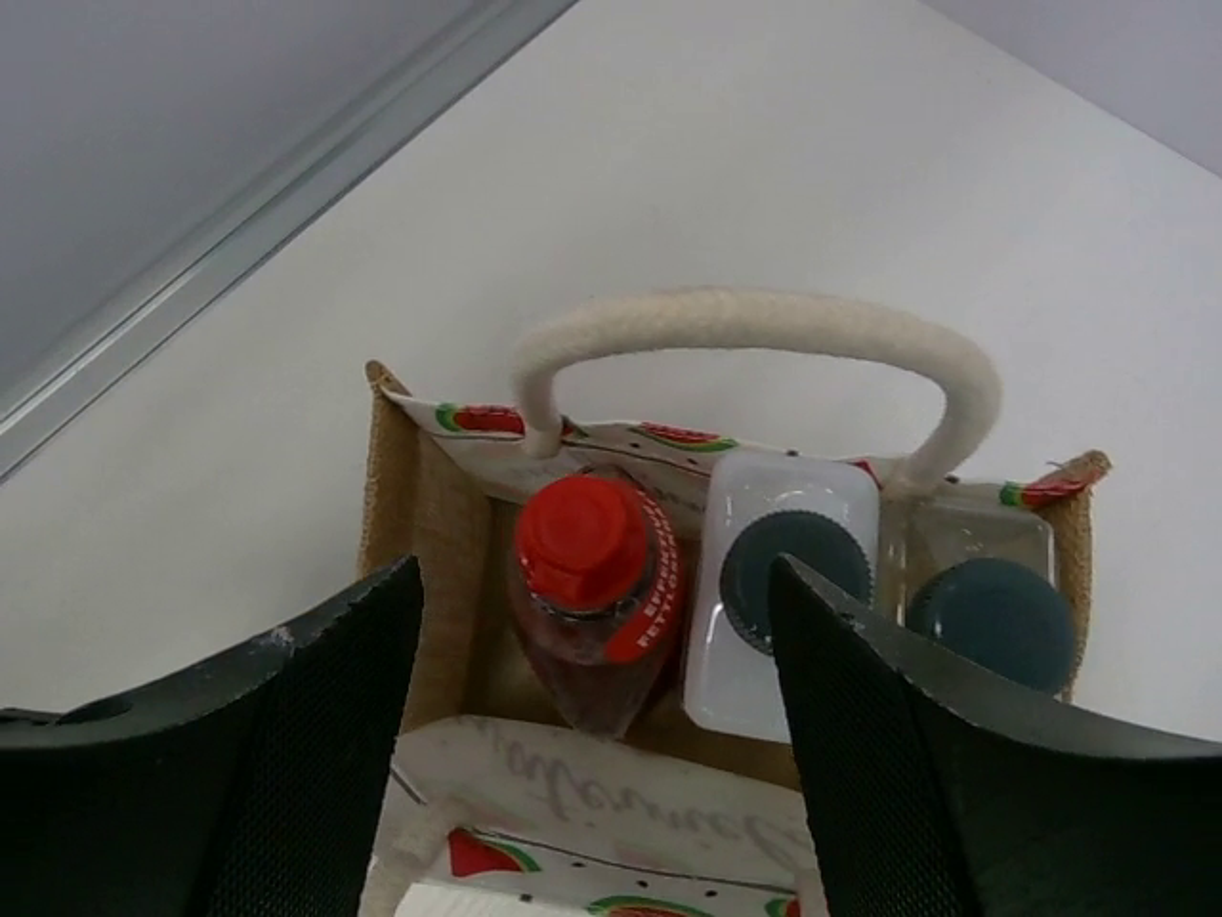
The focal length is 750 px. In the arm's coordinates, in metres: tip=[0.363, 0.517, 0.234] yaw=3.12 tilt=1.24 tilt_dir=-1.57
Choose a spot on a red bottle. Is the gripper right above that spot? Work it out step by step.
Red bottle: at (596, 581)
Going straight down, the gripper lands at: (595, 578)
Gap right in the picture ~ 0.000 m
Gap up in the picture ~ 0.000 m
Picture right, in the arm's axes = (cos(yaw), sin(yaw)) = (cos(3.12), sin(3.12)) = (-1.000, 0.022)
Picture up, in the arm's axes = (-sin(yaw), cos(yaw)) = (-0.022, -1.000)
Move = gap right * picture right + gap up * picture up = 0.000 * (-1.000, 0.022) + 0.000 * (-0.022, -1.000) = (0.000, 0.000) m
New position = tip + move = (0.363, 0.517) + (0.000, 0.000) = (0.363, 0.517) m
Length of the move = sqrt(0.000**2 + 0.000**2) = 0.000 m
Lined up (within 0.02 m)? 0.000 < 0.02, so yes
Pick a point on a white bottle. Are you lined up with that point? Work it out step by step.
White bottle: at (795, 505)
Going straight down, the gripper lands at: (595, 578)
Gap right in the picture ~ 0.050 m
Gap up in the picture ~ 0.026 m
Picture right, in the arm's axes = (cos(yaw), sin(yaw)) = (cos(3.12), sin(3.12)) = (-1.000, 0.022)
Picture up, in the arm's axes = (-sin(yaw), cos(yaw)) = (-0.022, -1.000)
Move = gap right * picture right + gap up * picture up = 0.050 * (-1.000, 0.022) + 0.026 * (-0.022, -1.000) = (-0.051, -0.025) m
New position = tip + move = (0.363, 0.517) + (-0.051, -0.025) = (0.312, 0.492) m
Length of the move = sqrt((-0.051)**2 + (-0.025)**2) = 0.057 m
Lined up (within 0.02 m)? 0.057 >= 0.02, so no
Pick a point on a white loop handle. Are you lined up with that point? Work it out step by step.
White loop handle: at (676, 319)
Going straight down, the gripper lands at: (595, 578)
Gap right in the picture ~ 0.015 m
Gap up in the picture ~ 0.026 m
Picture right, in the arm's axes = (cos(yaw), sin(yaw)) = (cos(3.12), sin(3.12)) = (-1.000, 0.022)
Picture up, in the arm's axes = (-sin(yaw), cos(yaw)) = (-0.022, -1.000)
Move = gap right * picture right + gap up * picture up = 0.015 * (-1.000, 0.022) + 0.026 * (-0.022, -1.000) = (-0.016, -0.026) m
New position = tip + move = (0.363, 0.517) + (-0.016, -0.026) = (0.347, 0.491) m
Length of the move = sqrt((-0.016)**2 + (-0.026)**2) = 0.031 m
Lined up (within 0.02 m)? 0.031 >= 0.02, so no
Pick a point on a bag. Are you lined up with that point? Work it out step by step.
Bag: at (680, 820)
Going straight down, the gripper lands at: (595, 578)
Gap right in the picture ~ 0.022 m
Gap up in the picture ~ -0.057 m
Picture right, in the arm's axes = (cos(yaw), sin(yaw)) = (cos(3.12), sin(3.12)) = (-1.000, 0.022)
Picture up, in the arm's axes = (-sin(yaw), cos(yaw)) = (-0.022, -1.000)
Move = gap right * picture right + gap up * picture up = 0.022 * (-1.000, 0.022) + (-0.057) * (-0.022, -1.000) = (-0.021, 0.057) m
New position = tip + move = (0.363, 0.517) + (-0.021, 0.057) = (0.342, 0.574) m
Length of the move = sqrt((-0.021)**2 + 0.057**2) = 0.061 m
Lined up (within 0.02 m)? 0.061 >= 0.02, so no
